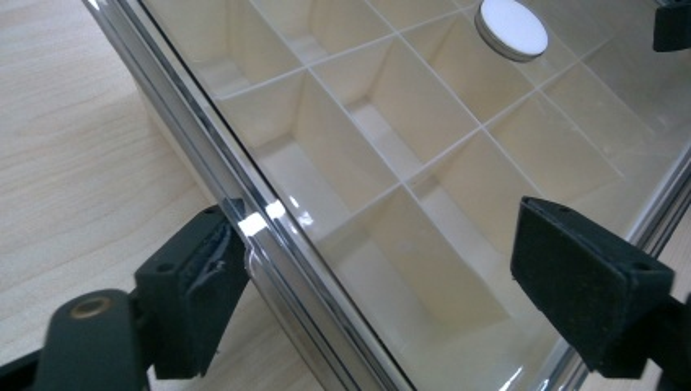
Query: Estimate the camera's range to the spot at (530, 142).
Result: 211mm
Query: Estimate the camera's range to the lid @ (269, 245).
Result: 87mm
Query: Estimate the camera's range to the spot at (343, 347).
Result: 81mm
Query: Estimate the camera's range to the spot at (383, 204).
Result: 146mm
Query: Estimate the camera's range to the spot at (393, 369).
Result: 81mm
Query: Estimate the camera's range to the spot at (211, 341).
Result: 72mm
